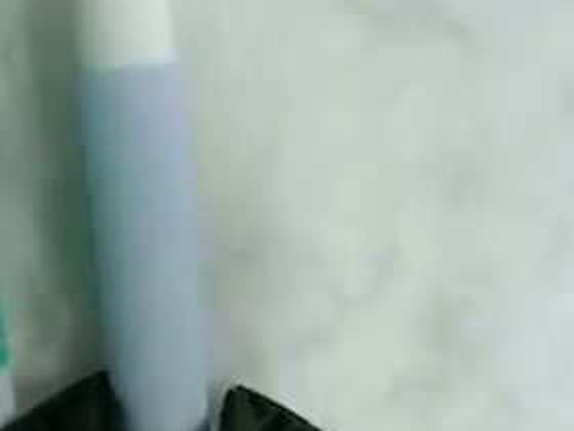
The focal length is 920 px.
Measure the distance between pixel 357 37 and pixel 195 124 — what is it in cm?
2.4

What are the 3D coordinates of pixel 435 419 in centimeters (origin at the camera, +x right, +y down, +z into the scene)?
(2.1, 2.9, 13.2)

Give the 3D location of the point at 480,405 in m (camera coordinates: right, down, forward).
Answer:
(0.027, 0.027, 0.133)

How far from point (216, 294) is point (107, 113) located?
29mm

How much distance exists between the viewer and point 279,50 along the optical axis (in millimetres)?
122

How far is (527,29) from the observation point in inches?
5.04

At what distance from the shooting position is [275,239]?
0.125m

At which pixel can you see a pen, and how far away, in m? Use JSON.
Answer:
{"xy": [126, 196], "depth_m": 0.113}

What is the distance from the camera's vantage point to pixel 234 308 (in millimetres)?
125

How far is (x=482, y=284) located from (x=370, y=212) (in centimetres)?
1.9

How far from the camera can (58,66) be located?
0.118 m

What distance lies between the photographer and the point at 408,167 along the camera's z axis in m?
0.127

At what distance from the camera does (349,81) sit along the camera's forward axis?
0.124 metres

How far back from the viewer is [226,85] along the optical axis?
0.399 feet
